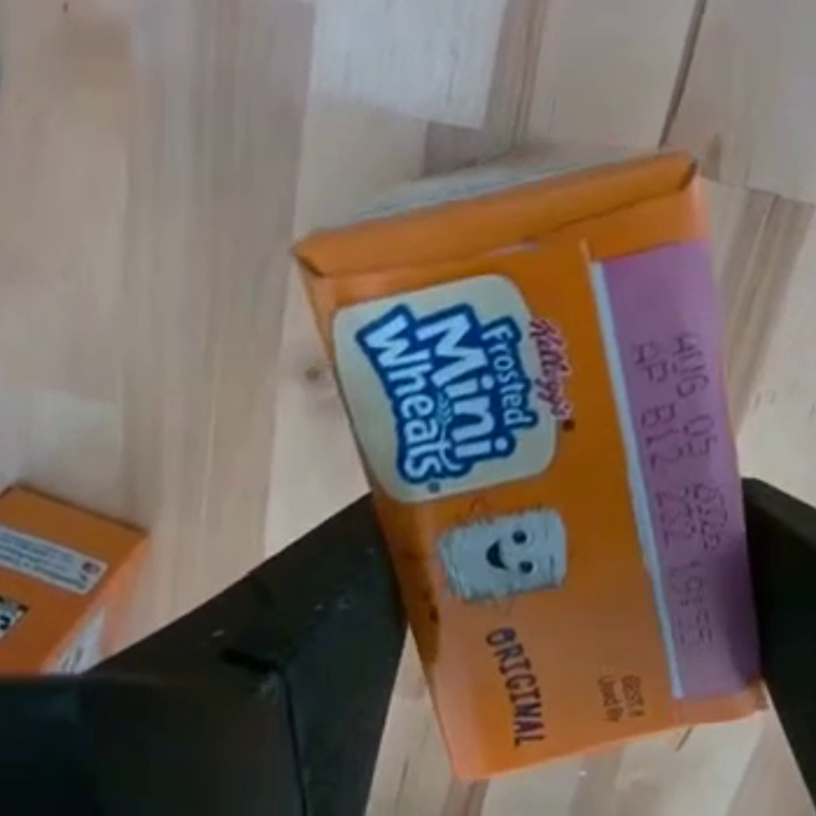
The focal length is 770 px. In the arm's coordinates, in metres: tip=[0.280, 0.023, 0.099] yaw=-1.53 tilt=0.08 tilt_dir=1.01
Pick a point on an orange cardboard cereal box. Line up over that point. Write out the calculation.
Orange cardboard cereal box: pixel (514, 292)
Going straight down, the gripper lands at: (587, 523)
Gap right in the image ≈ -0.009 m
Gap up in the image ≈ 0.036 m
Image right, in the arm's axes = (cos(yaw), sin(yaw)) = (cos(-1.53), sin(-1.53)) = (0.041, -0.999)
Image up, in the arm's axes = (-sin(yaw), cos(yaw)) = (0.999, 0.041)
Move = gap right × image right + gap up × image up = -0.009 × (0.041, -0.999) + 0.036 × (0.999, 0.041) = (0.036, 0.010) m
Target = tip + move = (0.280, 0.023) + (0.036, 0.010) = (0.316, 0.033) m
Length of the move = √(0.036² + 0.010²) = 0.037 m
Already lined up (within 0.02 m)? 0.037 ≥ 0.02, so no
